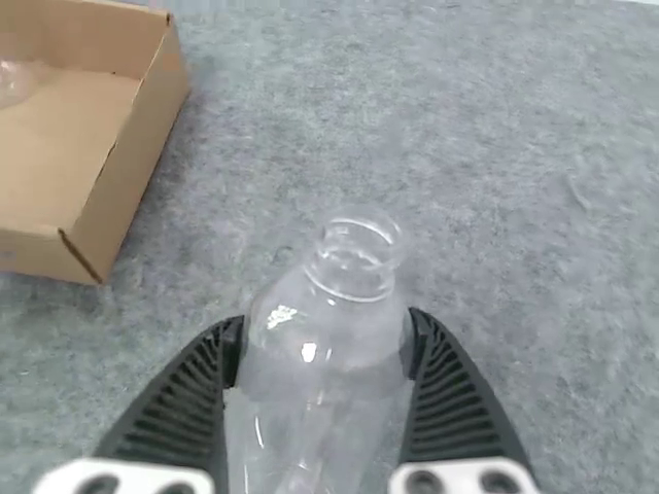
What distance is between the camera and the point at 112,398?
0.749 feet

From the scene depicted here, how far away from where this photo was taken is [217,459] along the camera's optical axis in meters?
0.085

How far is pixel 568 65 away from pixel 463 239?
229 mm

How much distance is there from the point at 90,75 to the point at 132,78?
36 mm

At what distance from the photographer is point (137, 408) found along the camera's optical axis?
9.0cm

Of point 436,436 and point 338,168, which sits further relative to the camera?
point 338,168

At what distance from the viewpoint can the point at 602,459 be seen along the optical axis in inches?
9.43

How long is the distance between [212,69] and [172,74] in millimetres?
81

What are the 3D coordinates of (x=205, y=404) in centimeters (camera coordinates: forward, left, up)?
(9.6, 2.8, -3.3)

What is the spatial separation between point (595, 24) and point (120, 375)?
1.675ft

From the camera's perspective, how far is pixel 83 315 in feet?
0.816

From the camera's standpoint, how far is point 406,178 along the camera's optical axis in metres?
0.332

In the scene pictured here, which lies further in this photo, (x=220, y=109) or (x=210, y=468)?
(x=220, y=109)

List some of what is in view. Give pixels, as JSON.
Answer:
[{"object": "open-necked bottle", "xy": [326, 310]}]

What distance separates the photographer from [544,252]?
307 mm

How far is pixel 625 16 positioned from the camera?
0.465 metres

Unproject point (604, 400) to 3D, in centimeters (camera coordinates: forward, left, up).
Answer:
(25.7, -14.6, -8.4)

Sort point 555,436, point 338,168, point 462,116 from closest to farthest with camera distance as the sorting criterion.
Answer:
point 555,436 < point 338,168 < point 462,116
